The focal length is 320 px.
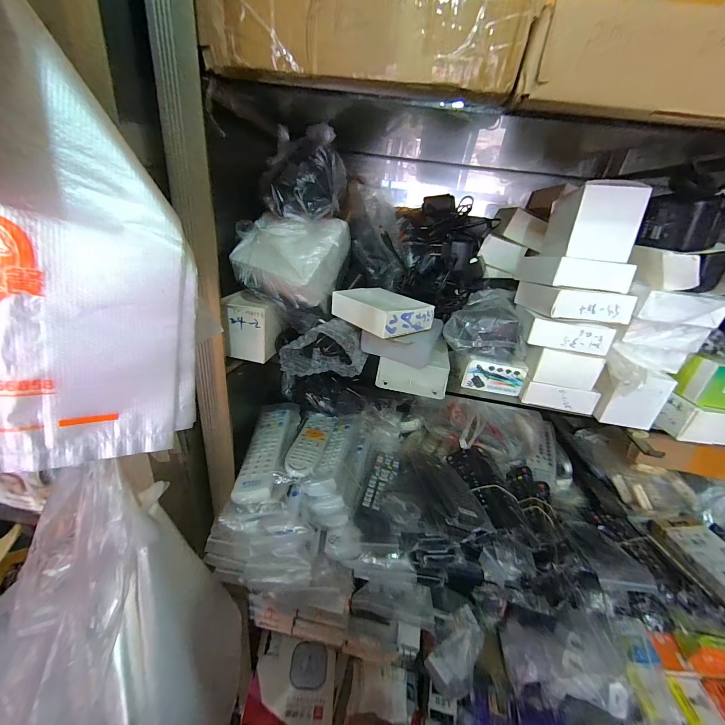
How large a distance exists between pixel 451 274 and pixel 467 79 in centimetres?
23.1

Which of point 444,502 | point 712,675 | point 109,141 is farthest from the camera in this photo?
point 712,675

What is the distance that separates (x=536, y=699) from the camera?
682 mm

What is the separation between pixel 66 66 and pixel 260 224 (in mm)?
254

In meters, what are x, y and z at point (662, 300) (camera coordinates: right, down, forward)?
(0.290, -0.061, 0.308)

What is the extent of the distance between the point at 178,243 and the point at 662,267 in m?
0.409

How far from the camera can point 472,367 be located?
0.384 m

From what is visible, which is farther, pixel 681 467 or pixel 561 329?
pixel 681 467

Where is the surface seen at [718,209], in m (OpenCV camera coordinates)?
(0.309, -0.133, 0.276)

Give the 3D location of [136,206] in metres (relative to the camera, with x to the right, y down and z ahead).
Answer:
(-0.104, -0.072, 0.146)

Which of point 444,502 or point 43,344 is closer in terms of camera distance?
point 43,344

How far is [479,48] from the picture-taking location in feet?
0.746

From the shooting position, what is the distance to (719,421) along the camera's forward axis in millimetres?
329

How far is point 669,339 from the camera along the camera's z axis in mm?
332

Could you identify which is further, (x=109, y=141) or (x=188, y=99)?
(x=188, y=99)

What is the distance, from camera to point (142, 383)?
171mm

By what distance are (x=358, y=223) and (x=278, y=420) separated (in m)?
0.324

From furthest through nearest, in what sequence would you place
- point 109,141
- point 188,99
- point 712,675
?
point 712,675 > point 188,99 > point 109,141

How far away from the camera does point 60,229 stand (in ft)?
0.438

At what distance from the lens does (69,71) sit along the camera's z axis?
0.130 meters

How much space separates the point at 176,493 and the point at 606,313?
52.9 cm

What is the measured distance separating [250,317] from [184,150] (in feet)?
0.535

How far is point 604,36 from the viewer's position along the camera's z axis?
20.6 cm
